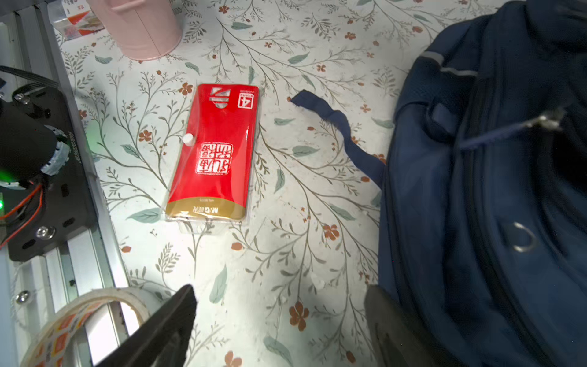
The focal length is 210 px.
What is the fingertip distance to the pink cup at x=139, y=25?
13.2 inches
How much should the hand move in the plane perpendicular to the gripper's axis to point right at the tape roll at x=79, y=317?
Left 6.6 inches; down 3.1 inches
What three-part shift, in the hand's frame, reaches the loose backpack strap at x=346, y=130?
Right 2.8 inches; up 1.1 inches; forward 7.2 inches
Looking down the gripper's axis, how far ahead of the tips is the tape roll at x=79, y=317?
1.5 inches
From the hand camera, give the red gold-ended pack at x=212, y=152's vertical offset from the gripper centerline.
Up 0.5 inches
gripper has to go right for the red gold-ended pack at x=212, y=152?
No
